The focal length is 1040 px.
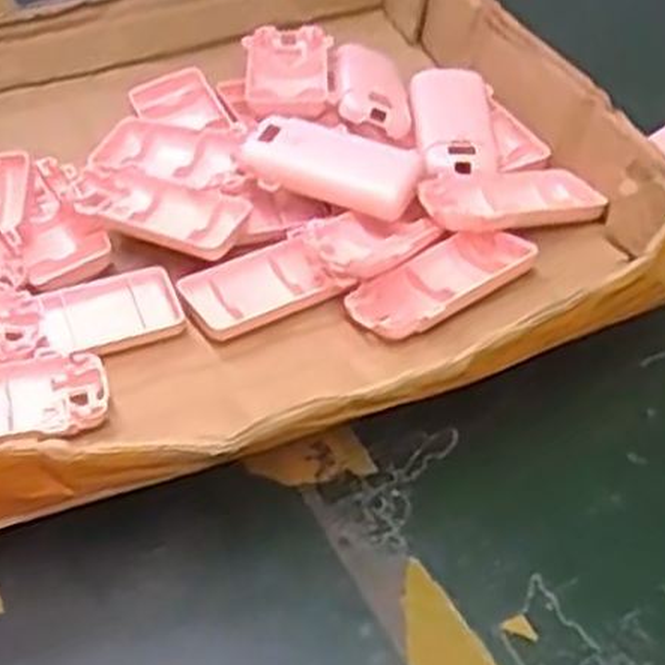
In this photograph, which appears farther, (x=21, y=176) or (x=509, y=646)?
(x=21, y=176)

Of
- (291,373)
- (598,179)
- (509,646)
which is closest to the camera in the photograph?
(509,646)

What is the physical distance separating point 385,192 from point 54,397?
7.58 inches

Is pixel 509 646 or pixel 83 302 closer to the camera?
pixel 509 646

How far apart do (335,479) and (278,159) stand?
0.592 ft

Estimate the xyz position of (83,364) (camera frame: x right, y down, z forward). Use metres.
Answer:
(-0.112, 0.014, 0.467)

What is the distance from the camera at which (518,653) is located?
0.38 m

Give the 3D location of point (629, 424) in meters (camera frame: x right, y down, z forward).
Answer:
(0.135, 0.042, 0.467)

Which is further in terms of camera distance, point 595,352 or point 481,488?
point 595,352

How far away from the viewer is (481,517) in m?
0.43

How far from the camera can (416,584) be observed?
0.40 meters

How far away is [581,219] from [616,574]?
0.20m

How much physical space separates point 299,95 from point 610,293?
226mm

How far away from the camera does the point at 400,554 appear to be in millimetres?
416

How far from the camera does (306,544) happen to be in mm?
419

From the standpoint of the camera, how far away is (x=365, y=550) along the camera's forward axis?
16.52 inches

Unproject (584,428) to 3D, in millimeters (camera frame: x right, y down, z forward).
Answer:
(114, 44, 467)

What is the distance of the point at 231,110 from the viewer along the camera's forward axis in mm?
628

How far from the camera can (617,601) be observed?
39.9cm

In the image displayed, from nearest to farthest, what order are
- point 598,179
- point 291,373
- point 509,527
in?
point 509,527, point 291,373, point 598,179

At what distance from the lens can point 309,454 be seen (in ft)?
1.49

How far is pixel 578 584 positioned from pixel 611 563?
1.8 centimetres

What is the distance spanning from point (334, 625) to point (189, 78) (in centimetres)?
36.2
